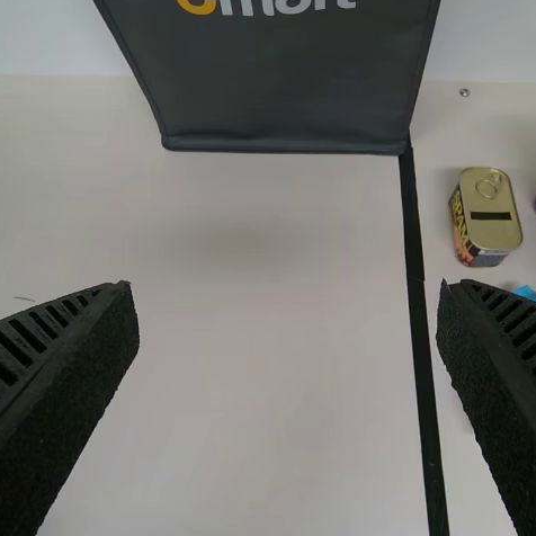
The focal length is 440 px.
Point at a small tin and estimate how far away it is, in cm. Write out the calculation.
Pixel: (488, 226)
Opposite edges: (479, 168), (491, 266)
Size in pixels = sqrt((491 - 479)^2 + (266 - 168)^2) = 99 px
Physical size ≈ 10.9 cm
Distance = focal length * physical size / size in pixels = 440 * 10.9 / 99 = 48.4 cm
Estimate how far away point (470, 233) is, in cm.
44.7
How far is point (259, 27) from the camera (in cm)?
39.5
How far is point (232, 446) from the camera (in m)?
0.40
